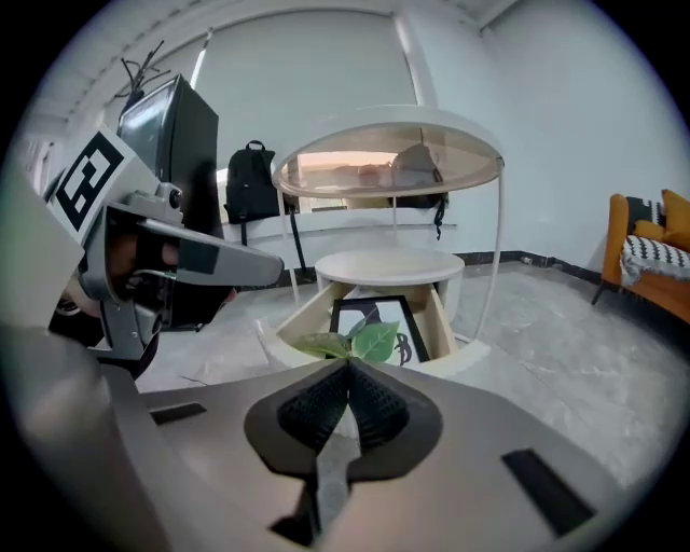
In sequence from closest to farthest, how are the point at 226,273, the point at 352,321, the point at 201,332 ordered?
the point at 226,273
the point at 352,321
the point at 201,332

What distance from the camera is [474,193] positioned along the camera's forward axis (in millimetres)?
866

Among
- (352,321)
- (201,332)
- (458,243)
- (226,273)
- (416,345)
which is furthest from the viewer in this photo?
(458,243)

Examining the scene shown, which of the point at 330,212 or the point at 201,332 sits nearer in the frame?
the point at 201,332

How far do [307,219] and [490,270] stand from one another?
48.39 inches

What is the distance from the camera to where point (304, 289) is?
2.807ft

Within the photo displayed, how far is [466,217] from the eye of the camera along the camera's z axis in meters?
0.92

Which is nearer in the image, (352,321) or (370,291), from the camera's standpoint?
(352,321)

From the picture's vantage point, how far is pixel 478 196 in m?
0.88

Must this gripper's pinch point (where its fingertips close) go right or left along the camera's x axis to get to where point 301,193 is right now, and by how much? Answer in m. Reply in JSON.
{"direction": "left", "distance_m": 0.156}

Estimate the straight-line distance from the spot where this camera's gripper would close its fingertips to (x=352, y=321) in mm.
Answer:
198

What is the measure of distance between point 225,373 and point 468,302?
842 millimetres

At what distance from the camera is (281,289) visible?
88.1cm

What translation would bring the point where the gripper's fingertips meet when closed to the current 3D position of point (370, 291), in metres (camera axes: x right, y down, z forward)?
(0.054, -0.024, 0.254)

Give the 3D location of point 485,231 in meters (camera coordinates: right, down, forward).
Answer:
(1.002, -0.349, 0.971)

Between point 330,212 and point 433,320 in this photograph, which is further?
point 330,212

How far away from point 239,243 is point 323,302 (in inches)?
28.88

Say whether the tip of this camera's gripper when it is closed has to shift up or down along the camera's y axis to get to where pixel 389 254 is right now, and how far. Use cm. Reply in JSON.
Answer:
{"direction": "up", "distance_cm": 14.0}

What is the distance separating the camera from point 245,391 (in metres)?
0.06

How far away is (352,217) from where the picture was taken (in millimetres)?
829

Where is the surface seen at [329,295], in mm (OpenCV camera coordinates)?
(-46, 41, 377)

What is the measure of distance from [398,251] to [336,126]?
94.1 centimetres

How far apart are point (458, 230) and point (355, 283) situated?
1.00 metres

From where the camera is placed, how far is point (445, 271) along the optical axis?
32.3cm

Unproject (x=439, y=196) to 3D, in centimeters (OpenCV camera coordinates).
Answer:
(51.6, -47.0, 81.1)

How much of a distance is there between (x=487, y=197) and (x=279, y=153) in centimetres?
144.4

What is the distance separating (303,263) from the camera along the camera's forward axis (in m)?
0.86
